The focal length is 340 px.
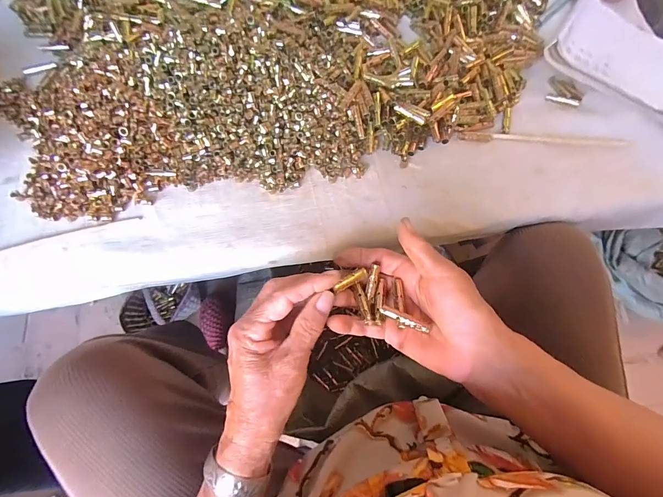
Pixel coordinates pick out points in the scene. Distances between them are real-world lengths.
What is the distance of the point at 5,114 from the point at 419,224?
0.527 meters

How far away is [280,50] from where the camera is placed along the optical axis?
393 millimetres

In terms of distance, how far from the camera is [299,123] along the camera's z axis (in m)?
0.405

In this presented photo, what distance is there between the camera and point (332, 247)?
1.229ft

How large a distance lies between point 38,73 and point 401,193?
1.632ft

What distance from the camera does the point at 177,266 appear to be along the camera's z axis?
37.0 cm

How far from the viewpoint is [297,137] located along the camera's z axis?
0.405 m

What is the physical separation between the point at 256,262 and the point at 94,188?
0.647 ft

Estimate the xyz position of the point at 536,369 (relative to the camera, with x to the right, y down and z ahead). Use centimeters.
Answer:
(15.0, 8.8, 24.7)

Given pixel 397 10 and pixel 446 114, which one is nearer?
pixel 446 114

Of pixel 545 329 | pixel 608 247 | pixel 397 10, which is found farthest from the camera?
pixel 608 247

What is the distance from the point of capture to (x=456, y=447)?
272 millimetres

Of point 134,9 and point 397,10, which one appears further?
point 397,10

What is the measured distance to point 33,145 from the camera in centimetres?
40.5

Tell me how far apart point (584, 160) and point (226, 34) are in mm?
443

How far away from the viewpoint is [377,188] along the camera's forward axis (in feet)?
1.293

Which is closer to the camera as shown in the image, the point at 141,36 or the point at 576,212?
the point at 576,212

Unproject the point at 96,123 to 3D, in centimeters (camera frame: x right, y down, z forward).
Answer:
(-26.3, -13.9, 37.8)

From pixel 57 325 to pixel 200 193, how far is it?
60.7cm

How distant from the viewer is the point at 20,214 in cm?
37.9

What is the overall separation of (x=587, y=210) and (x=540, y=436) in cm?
25.2

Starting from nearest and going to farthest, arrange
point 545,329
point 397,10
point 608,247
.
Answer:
point 545,329 → point 397,10 → point 608,247

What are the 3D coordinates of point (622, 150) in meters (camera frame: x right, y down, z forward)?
(0.349, -0.117, 0.405)
